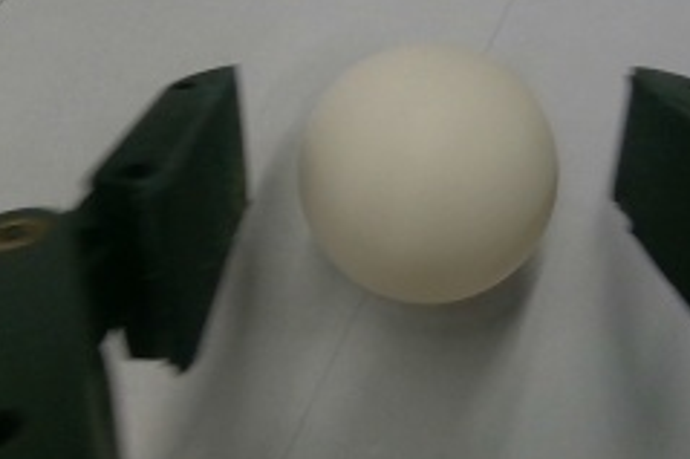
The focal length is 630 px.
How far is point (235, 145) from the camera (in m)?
0.10
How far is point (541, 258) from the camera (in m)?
0.12
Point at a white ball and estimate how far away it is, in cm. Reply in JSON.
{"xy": [428, 160], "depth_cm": 8.3}
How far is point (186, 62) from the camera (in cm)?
12.4
